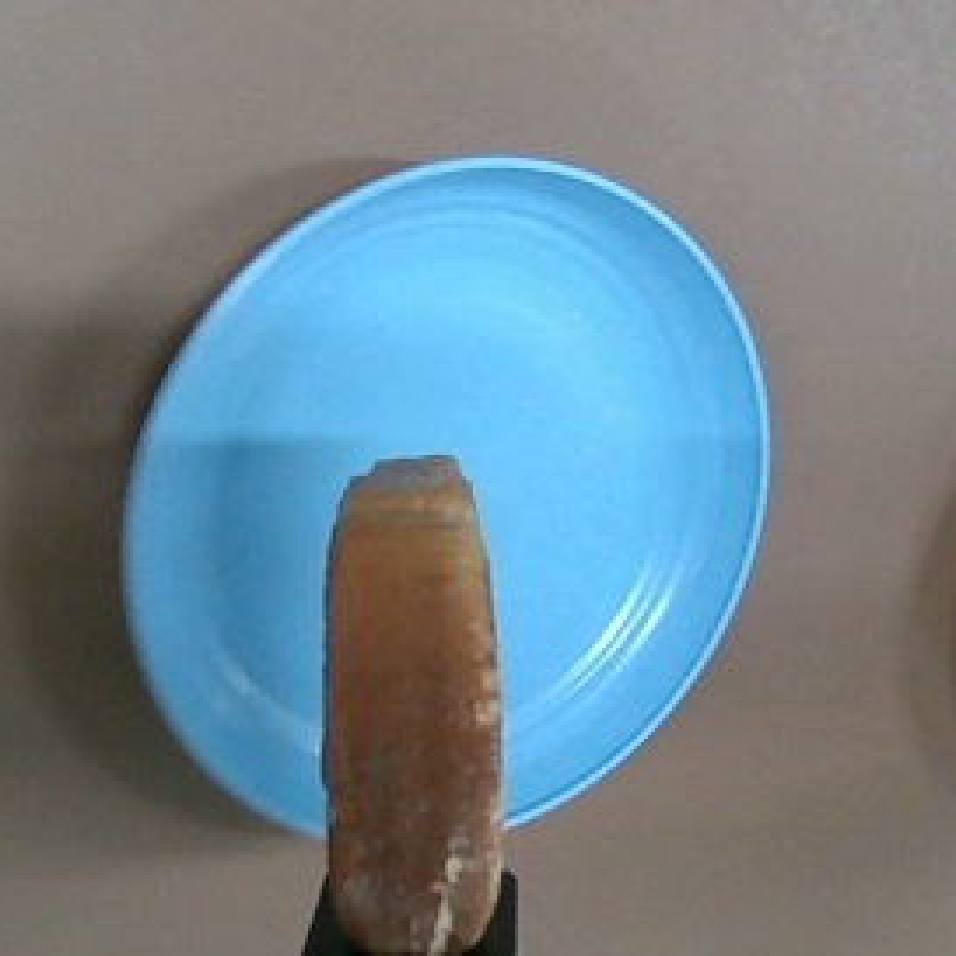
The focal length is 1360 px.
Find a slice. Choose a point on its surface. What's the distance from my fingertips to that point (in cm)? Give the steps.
Where the fingertips would meet: at (416, 949), depth ≈ 16.4 cm
Slice: at (414, 754), depth ≈ 13.7 cm
Ahead = object depth - fingertip depth = 13.7 - 16.4 = -2.7 cm
Right of the fingertips ≈ 0.2 cm
Down from the fingertips ≈ -3.0 cm
Total distance = √(ahead² + right² + down²) = √((-2.7)² + 0.2² + (-3.0)²) = 4.0 cm
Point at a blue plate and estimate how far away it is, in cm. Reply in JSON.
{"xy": [509, 316], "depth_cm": 38.8}
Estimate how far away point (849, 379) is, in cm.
46.7
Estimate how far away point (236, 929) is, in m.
0.399
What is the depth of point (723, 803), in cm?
48.7
